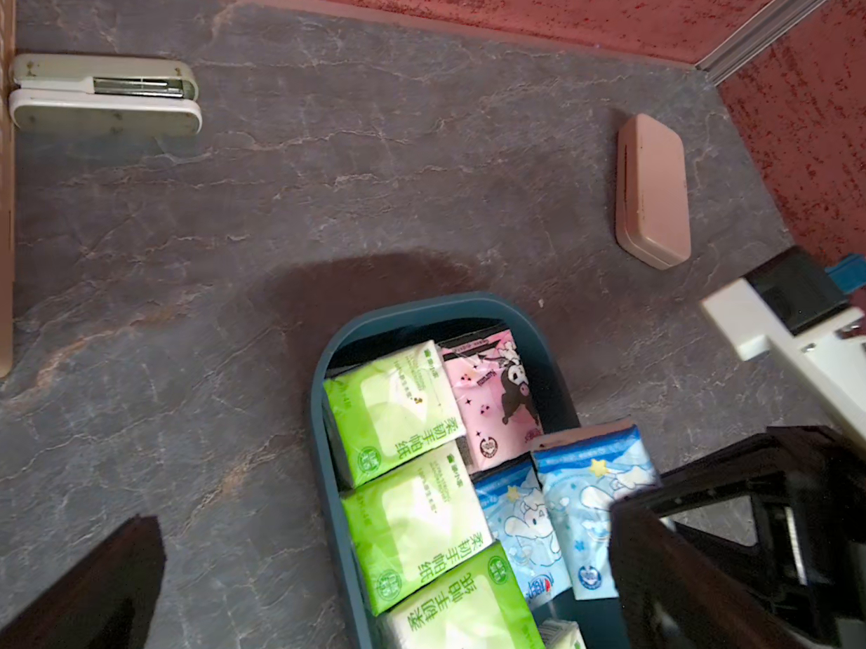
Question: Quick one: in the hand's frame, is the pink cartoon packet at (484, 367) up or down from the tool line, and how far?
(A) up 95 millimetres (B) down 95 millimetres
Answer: (B)

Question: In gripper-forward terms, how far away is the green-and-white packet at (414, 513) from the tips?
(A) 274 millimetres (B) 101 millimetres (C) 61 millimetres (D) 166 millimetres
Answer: (B)

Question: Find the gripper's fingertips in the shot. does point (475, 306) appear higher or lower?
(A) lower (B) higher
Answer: (B)

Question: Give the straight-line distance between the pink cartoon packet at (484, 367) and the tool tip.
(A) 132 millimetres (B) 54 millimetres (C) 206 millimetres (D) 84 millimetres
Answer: (C)

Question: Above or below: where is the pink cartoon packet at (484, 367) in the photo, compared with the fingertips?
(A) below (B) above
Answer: (B)

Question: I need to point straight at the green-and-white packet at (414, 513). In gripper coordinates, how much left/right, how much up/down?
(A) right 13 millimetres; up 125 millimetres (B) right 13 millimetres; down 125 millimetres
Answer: (B)

